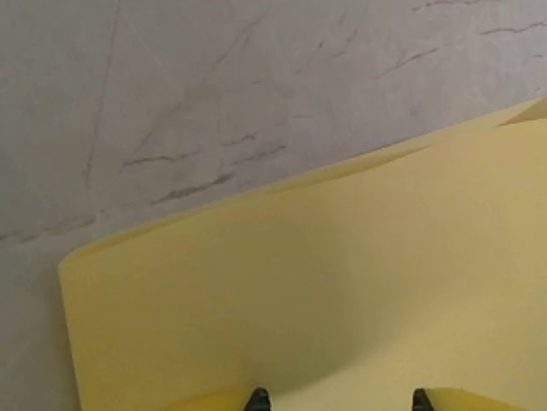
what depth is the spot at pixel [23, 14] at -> 63 millimeters.
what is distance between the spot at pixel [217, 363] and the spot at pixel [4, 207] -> 34 millimeters.
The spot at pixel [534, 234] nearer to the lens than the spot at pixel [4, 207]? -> No.
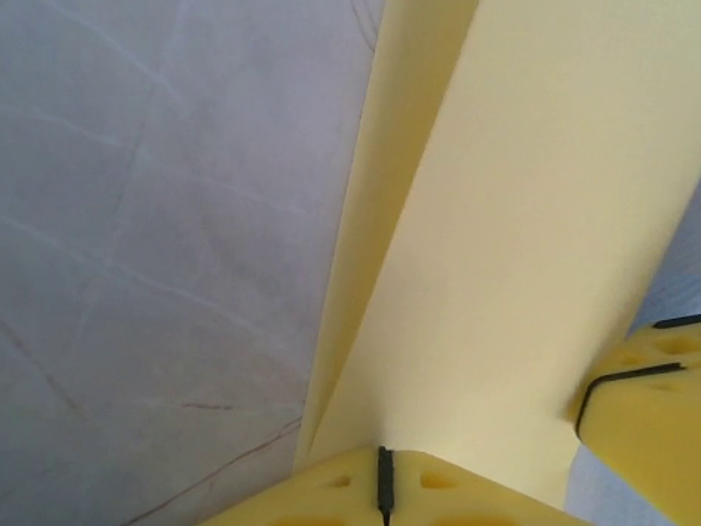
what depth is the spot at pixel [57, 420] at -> 58 millimeters.
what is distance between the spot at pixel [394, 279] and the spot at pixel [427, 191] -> 14 millimeters.
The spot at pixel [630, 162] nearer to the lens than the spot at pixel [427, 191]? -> No.
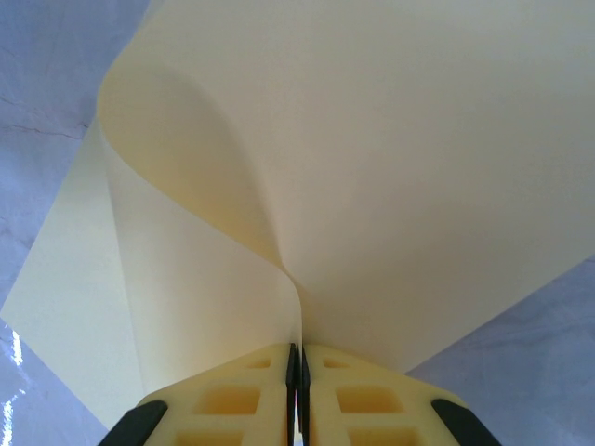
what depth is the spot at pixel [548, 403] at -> 76 millimeters.
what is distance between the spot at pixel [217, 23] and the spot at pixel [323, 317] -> 70 millimeters.
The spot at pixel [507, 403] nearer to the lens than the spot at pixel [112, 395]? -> Yes.
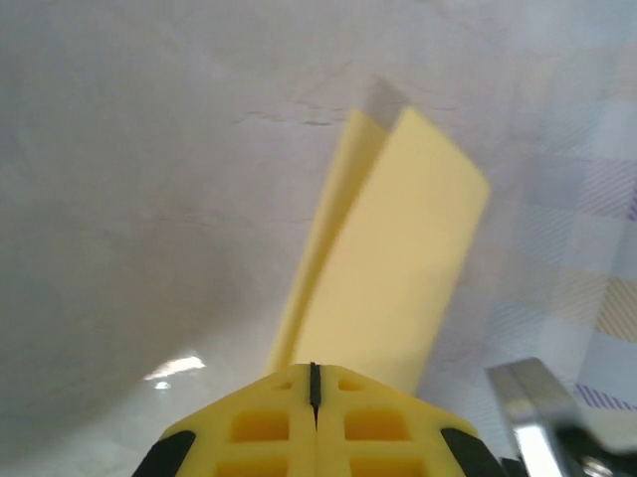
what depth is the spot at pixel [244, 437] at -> 71 millimeters.
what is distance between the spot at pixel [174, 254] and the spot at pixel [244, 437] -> 41 millimeters.
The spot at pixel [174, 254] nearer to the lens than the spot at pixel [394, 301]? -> Yes.
